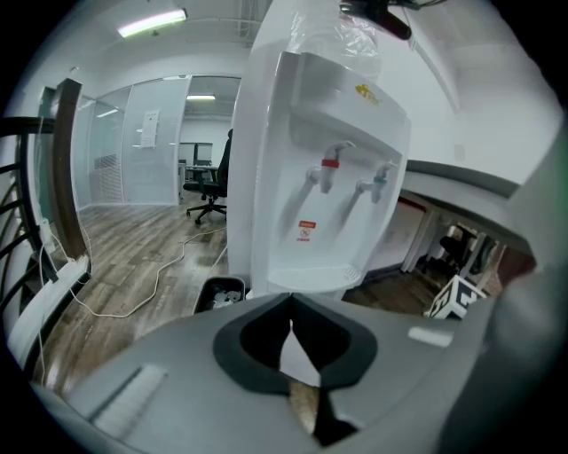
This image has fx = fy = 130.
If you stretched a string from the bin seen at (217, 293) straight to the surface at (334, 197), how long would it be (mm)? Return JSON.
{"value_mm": 571}
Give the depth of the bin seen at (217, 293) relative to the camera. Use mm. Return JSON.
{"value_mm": 495}
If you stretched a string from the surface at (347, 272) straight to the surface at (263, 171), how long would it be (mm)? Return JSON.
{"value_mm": 285}
